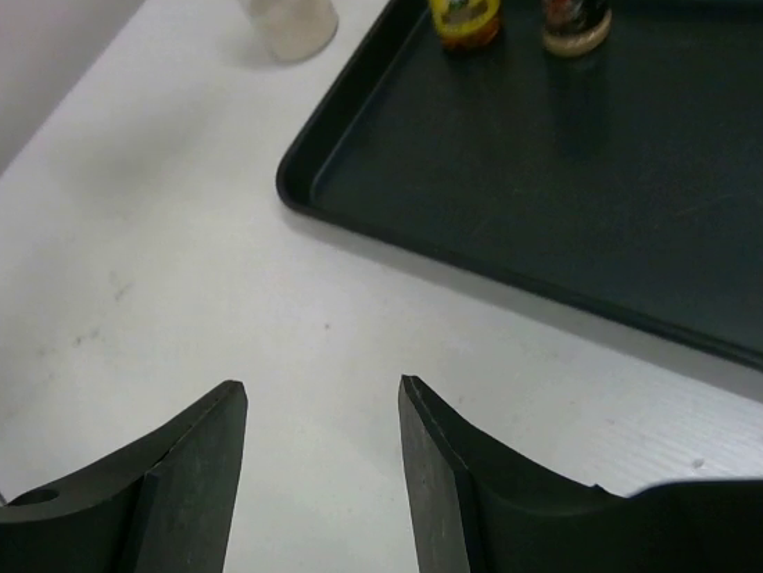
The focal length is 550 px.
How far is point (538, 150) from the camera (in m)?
0.322
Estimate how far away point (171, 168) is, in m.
0.462
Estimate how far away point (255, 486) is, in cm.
30.5
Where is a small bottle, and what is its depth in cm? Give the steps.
Pixel: (576, 6)
Opposite edges: (544, 19), (611, 19)
Size in the image = 611 − 544 = 67 px
Actual size ≈ 4.1 cm
Depth = focal length × actual size / size in the image = 550 × 4.1 / 67 = 33.7 cm
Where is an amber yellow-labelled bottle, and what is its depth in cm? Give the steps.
Pixel: (465, 9)
Opposite edges: (433, 15), (500, 15)
Size in the image = 500 − 433 = 67 px
Actual size ≈ 4.5 cm
Depth = focal length × actual size / size in the image = 550 × 4.5 / 67 = 36.9 cm
